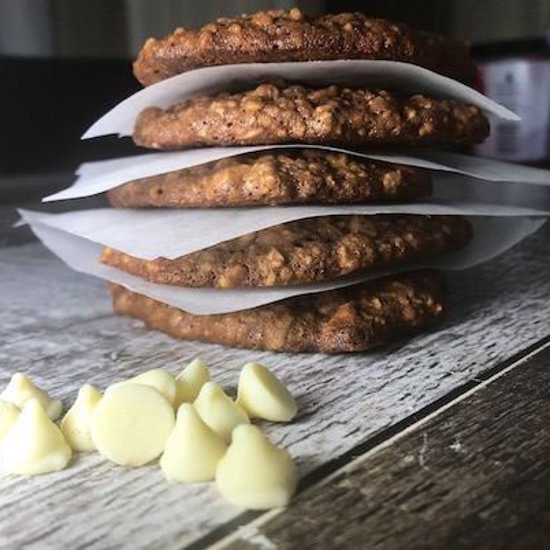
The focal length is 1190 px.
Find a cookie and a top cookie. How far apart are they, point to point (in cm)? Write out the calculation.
Cookie: pixel (303, 251), depth ≈ 23.0 cm
Top cookie: pixel (300, 44), depth ≈ 23.1 cm
Offset in the image plane ≈ 4.0 cm
Depth offset = 23.1 - 23.0 = 0.1 cm
Distance = sqrt(offset in the image plane^2 + depth offset^2) = sqrt(4.0^2 + 0.1^2) = 4.0 cm
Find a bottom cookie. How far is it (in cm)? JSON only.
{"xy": [307, 316], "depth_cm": 23.3}
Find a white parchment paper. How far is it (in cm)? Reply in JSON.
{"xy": [192, 158], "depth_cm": 23.8}
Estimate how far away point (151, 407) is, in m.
0.190
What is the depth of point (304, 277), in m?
0.229
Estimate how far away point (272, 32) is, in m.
0.231
